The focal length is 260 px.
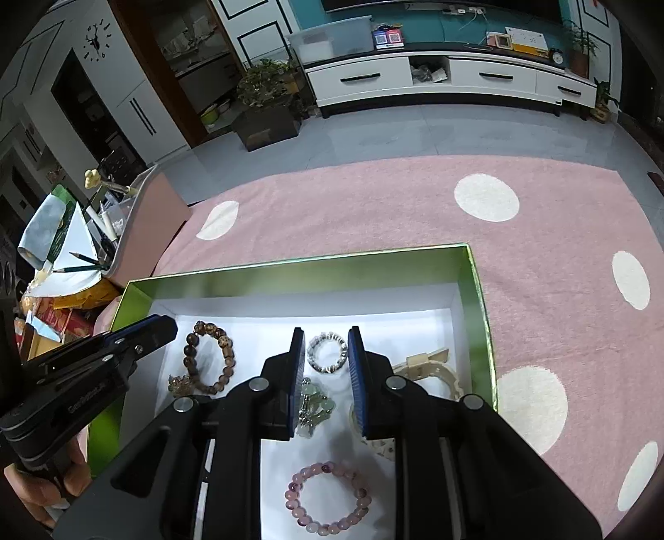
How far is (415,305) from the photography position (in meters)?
0.166

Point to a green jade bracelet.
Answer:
(316,399)

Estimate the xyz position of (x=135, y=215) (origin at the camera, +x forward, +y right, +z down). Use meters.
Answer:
(0.269, -0.262, -0.074)

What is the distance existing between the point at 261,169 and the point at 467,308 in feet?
4.512

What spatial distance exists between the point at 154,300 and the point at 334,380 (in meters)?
0.192

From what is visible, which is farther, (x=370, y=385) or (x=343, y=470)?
(x=343, y=470)

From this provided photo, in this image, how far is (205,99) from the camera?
7.261ft

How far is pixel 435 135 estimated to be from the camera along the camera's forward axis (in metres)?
1.043

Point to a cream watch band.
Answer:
(432, 368)

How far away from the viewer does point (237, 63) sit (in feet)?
4.384

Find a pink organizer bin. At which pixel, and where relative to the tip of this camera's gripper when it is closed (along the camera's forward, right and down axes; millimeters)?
(154, 216), offset (170, -251, -113)

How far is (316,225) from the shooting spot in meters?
0.259

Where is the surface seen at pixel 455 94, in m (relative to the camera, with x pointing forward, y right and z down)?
(1.131, 0.764, -1.058)

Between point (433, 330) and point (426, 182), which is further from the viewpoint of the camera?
point (426, 182)

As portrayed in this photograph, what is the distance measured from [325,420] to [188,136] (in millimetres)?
2665

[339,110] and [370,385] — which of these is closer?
[370,385]

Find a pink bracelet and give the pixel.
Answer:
(328, 499)

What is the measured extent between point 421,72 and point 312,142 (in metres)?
0.807

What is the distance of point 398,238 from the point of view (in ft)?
0.725

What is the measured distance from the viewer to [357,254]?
130 mm

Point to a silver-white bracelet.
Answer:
(328,353)

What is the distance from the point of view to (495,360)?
0.139m

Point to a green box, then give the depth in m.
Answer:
[291,263], 0.140 m
